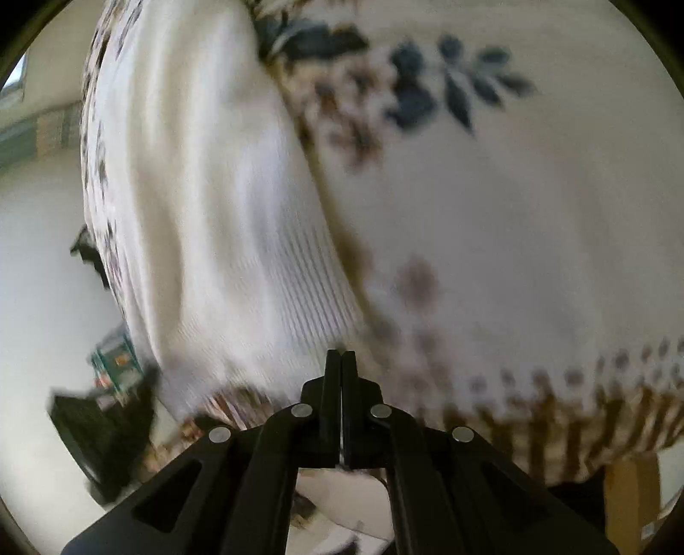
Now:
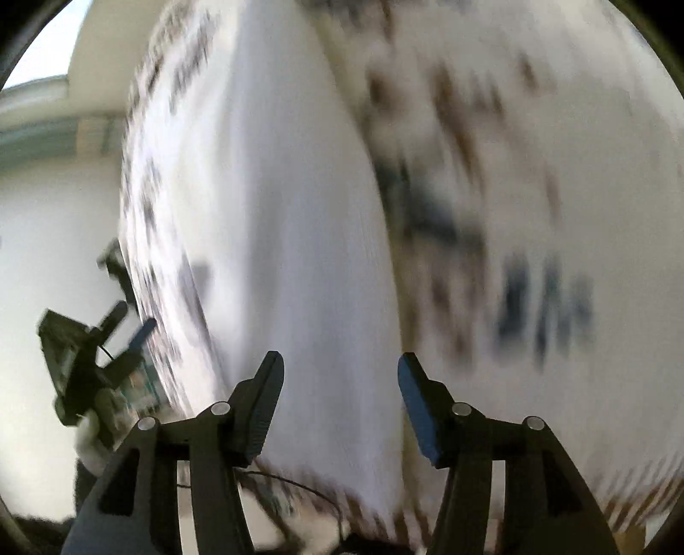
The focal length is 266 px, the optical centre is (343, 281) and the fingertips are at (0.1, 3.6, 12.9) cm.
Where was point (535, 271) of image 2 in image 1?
[427, 52]
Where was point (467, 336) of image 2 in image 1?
[367, 134]
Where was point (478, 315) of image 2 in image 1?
[373, 107]
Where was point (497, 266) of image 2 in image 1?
[384, 58]
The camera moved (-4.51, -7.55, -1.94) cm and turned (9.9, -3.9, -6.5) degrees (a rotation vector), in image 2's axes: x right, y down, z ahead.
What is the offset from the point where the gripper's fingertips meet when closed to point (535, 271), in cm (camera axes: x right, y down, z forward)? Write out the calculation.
Match in image 1: (427, 52)
Lens distortion: too large to triangulate
Depth ~ 10.9 cm
Right of the camera ~ 9.8 cm
Down from the camera ~ -0.5 cm
Offset = (right, down, depth) - fingertips = (9.8, -0.5, 10.9) - (0.1, 3.6, 12.9) = (9.7, -4.1, -2.0) cm
If I closed now, would that point be between the fingertips? no
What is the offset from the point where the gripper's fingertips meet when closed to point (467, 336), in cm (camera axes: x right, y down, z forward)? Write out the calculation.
Match in image 1: (367, 134)
Lens distortion: too large to triangulate
Depth ~ 13.8 cm
Right of the camera ~ 7.1 cm
Down from the camera ~ 3.2 cm
Offset = (right, down, depth) - fingertips = (7.1, 3.2, 13.8) - (0.1, 3.6, 12.9) = (7.0, -0.4, 0.9) cm
If I closed now, would that point be between the fingertips? no
